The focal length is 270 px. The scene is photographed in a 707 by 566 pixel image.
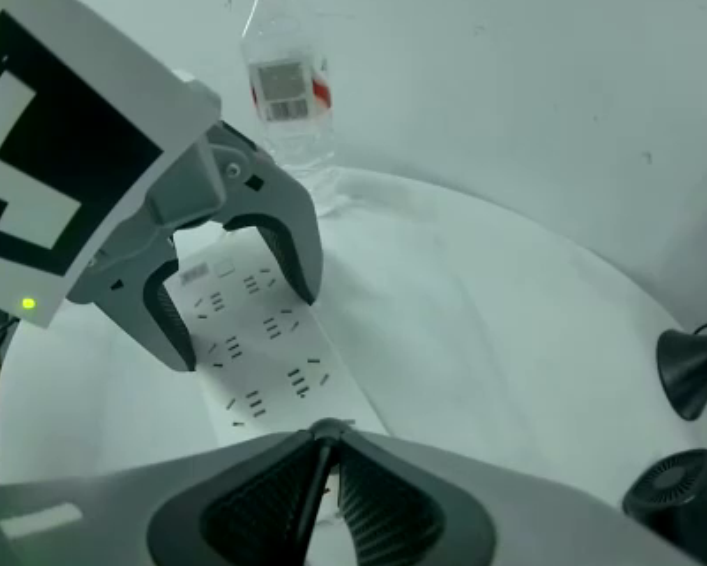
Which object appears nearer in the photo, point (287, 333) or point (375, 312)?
point (287, 333)

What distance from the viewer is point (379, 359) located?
0.615 feet

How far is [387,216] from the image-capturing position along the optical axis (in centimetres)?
28.2

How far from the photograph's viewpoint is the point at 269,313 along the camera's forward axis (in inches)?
7.05

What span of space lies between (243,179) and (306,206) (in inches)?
1.54

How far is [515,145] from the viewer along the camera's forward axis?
236 mm

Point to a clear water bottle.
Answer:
[285,75]

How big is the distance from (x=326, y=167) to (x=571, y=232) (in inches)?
10.82

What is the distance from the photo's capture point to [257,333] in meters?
0.17

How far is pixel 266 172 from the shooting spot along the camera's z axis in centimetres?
11.5

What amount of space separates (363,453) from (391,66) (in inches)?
12.96

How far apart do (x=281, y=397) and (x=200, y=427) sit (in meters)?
0.07

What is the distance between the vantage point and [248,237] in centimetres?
22.4

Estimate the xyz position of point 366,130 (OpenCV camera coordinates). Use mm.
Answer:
(19, -191, 313)

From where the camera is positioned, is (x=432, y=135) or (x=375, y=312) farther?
(x=432, y=135)

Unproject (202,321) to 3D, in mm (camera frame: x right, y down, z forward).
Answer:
(-110, 27, 176)

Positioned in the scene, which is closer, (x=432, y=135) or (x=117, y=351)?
(x=117, y=351)

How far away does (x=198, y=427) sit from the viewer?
6.09 inches
